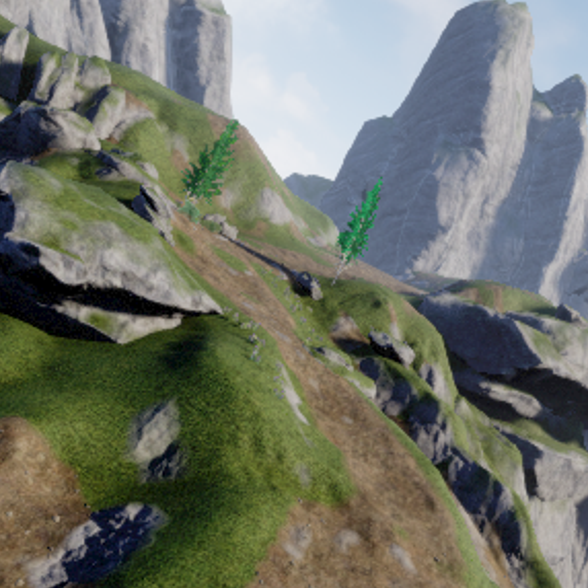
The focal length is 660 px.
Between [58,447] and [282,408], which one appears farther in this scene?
[282,408]

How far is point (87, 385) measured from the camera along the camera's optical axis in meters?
31.2

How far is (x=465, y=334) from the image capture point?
69272mm

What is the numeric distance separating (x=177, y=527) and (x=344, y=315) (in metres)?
37.7

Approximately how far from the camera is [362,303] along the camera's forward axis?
205ft

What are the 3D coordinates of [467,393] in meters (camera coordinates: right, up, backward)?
(17.87, -10.44, -66.07)

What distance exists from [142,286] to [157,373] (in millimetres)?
6162

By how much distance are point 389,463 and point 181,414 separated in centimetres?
1268

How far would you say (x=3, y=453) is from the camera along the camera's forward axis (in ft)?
83.9

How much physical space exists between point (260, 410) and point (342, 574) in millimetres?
9425

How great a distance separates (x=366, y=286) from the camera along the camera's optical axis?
6548cm

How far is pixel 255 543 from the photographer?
79.4 ft

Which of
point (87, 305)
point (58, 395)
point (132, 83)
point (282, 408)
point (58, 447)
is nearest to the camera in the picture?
point (58, 447)

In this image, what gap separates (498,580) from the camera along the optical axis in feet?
124

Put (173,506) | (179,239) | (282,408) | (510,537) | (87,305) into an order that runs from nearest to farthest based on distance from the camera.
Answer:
1. (173,506)
2. (282,408)
3. (87,305)
4. (510,537)
5. (179,239)

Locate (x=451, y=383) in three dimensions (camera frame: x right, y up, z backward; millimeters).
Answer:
(15353, -8928, -62939)

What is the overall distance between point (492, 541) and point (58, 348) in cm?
2965

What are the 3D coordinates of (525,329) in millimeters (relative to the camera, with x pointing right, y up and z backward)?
(23767, -4016, -67128)

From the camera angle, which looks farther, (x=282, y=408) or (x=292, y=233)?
(x=292, y=233)

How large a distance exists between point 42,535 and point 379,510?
15598 millimetres

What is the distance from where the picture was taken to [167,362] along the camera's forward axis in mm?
33604

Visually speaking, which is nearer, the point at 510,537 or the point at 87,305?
the point at 87,305

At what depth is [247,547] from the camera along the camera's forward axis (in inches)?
935
